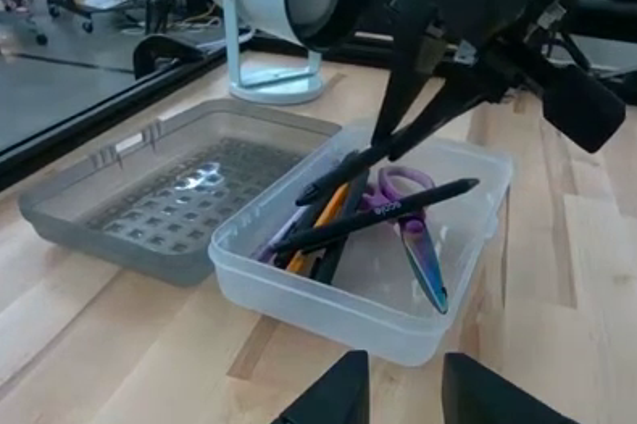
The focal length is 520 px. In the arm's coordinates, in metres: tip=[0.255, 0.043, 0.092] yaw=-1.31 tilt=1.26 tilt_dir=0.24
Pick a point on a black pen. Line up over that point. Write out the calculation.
Black pen: at (307, 242)
Spot straight below the gripper: below the image
Error right in the image ≈ -0.036 m
Error up in the image ≈ 0.182 m
Image right, in the arm's axes = (cos(yaw), sin(yaw)) = (cos(-1.31), sin(-1.31)) = (0.258, -0.966)
Image up, in the arm's axes = (-sin(yaw), cos(yaw)) = (0.966, 0.258)
Move = error right * image right + error up * image up = -0.036 * (0.258, -0.966) + 0.182 * (0.966, 0.258) = (0.167, 0.082) m
Target = tip + move = (0.255, 0.043) + (0.167, 0.082) = (0.422, 0.125) m
Distance to move = sqrt(0.167^2 + 0.082^2) = 0.186 m
Lined up before the move (within 0.02 m)? 0.186 >= 0.02, so no
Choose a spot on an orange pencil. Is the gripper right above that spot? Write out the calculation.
Orange pencil: at (334, 202)
Spot straight below the gripper: below the image
Error right in the image ≈ -0.022 m
Error up in the image ≈ 0.231 m
Image right, in the arm's axes = (cos(yaw), sin(yaw)) = (cos(-1.31), sin(-1.31)) = (0.258, -0.966)
Image up, in the arm's axes = (-sin(yaw), cos(yaw)) = (0.966, 0.258)
Move = error right * image right + error up * image up = -0.022 * (0.258, -0.966) + 0.231 * (0.966, 0.258) = (0.217, 0.081) m
Target = tip + move = (0.255, 0.043) + (0.217, 0.081) = (0.472, 0.124) m
Distance to move = sqrt(0.217^2 + 0.081^2) = 0.232 m
Lined up (within 0.02 m)? 0.232 >= 0.02, so no
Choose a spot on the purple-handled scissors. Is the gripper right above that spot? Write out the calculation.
Purple-handled scissors: at (413, 236)
Spot straight below the gripper: below the image
Error right in the image ≈ 0.026 m
Error up in the image ≈ 0.184 m
Image right, in the arm's axes = (cos(yaw), sin(yaw)) = (cos(-1.31), sin(-1.31)) = (0.258, -0.966)
Image up, in the arm's axes = (-sin(yaw), cos(yaw)) = (0.966, 0.258)
Move = error right * image right + error up * image up = 0.026 * (0.258, -0.966) + 0.184 * (0.966, 0.258) = (0.184, 0.022) m
Target = tip + move = (0.255, 0.043) + (0.184, 0.022) = (0.439, 0.065) m
Distance to move = sqrt(0.184^2 + 0.022^2) = 0.185 m
Lined up (within 0.02 m)? 0.185 >= 0.02, so no
